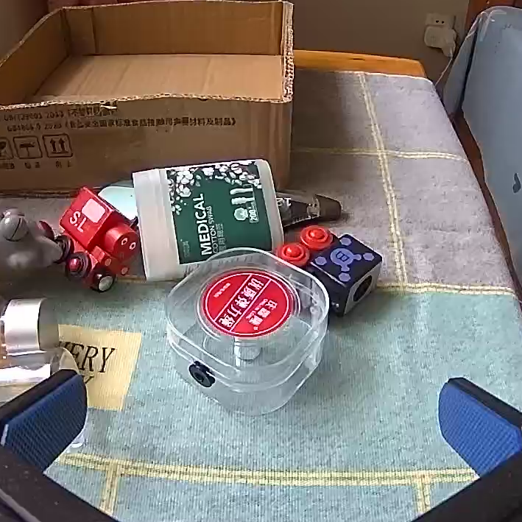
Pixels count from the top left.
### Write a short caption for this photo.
A gripper reaches toward a cluster of toys and containers in front of an open cardboard box.

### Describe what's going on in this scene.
A gripper with blue pads is held over a cloth-covered surface where several small items are gathered. Among them are a clear container, a pack of cotton swabs, a red toy and a dark cube with red knobs. An open cardboard box stands behind them.

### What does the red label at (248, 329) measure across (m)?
About 0.050 m.

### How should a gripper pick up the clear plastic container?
Grip it gently by its opposite sides so the thin-looking plastic isn't squashed.

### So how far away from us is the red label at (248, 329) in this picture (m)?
About 0.259 m.

